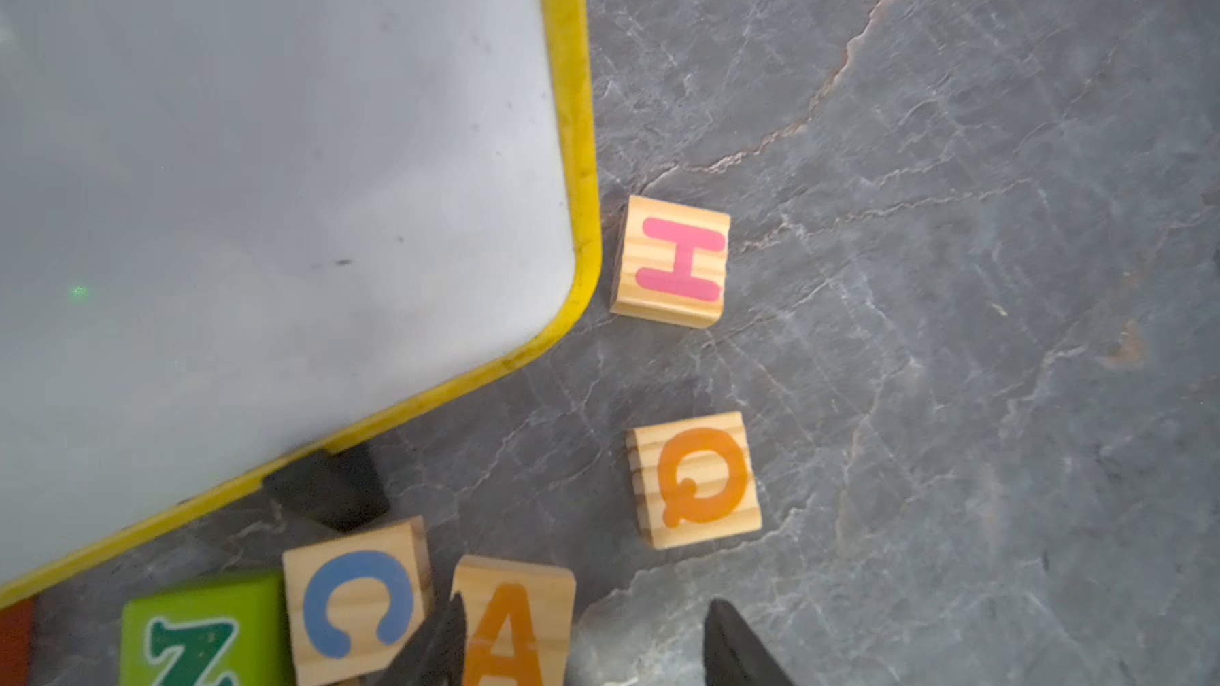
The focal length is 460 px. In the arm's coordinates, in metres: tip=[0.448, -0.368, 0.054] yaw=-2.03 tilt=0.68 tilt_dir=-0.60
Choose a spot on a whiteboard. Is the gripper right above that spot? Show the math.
Whiteboard: at (231, 217)
Going straight down, the gripper lands at: (562, 607)
Offset right in the picture ≈ -0.052 m
Offset up in the picture ≈ 0.063 m
Picture right, in the arm's axes = (cos(yaw), sin(yaw)) = (cos(-2.03), sin(-2.03)) = (-0.443, -0.896)
Picture up, in the arm's axes = (-sin(yaw), cos(yaw)) = (0.896, -0.443)
Move = offset right × picture right + offset up × picture up = -0.052 × (-0.443, -0.896) + 0.063 × (0.896, -0.443) = (0.079, 0.019) m
Target = tip + move = (0.448, -0.368) + (0.079, 0.019) = (0.527, -0.349) m
Distance to move = √(0.079² + 0.019²) = 0.081 m
Lined up (within 0.02 m)? 0.081 ≥ 0.02, so no
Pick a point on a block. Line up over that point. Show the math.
Block: at (515, 647)
Going straight down, the gripper lands at: (562, 607)
Offset right in the picture ≈ -0.012 m
Offset up in the picture ≈ -0.008 m
Picture right, in the arm's axes = (cos(yaw), sin(yaw)) = (cos(-2.03), sin(-2.03)) = (-0.443, -0.896)
Picture up, in the arm's axes = (-sin(yaw), cos(yaw)) = (0.896, -0.443)
Move = offset right × picture right + offset up × picture up = -0.012 × (-0.443, -0.896) + (-0.008) × (0.896, -0.443) = (-0.002, 0.014) m
Target = tip + move = (0.448, -0.368) + (-0.002, 0.014) = (0.446, -0.354) m
Distance to move = √((-0.002)² + 0.014²) = 0.014 m
Lined up before moving (within 0.02 m)? 0.014 < 0.02, so yes
